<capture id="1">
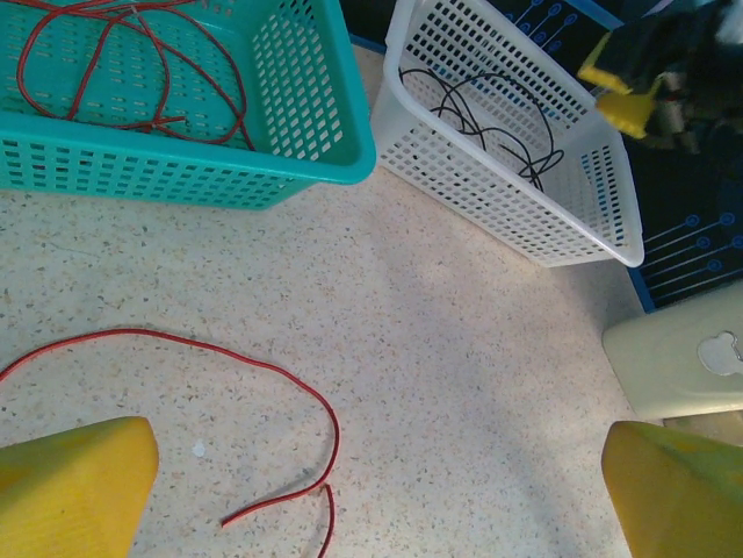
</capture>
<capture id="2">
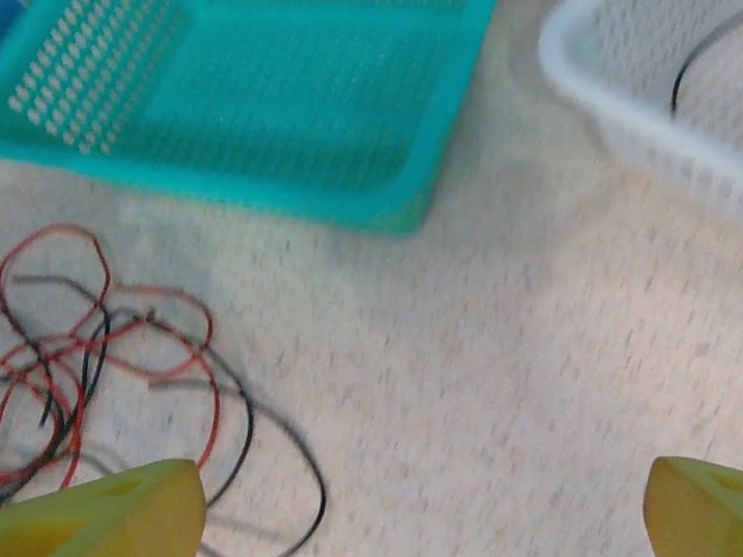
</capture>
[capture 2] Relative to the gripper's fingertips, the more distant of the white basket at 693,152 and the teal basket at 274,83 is the teal basket.
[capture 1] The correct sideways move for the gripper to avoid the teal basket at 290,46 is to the right.
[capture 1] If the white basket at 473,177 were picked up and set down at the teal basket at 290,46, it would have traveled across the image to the left.
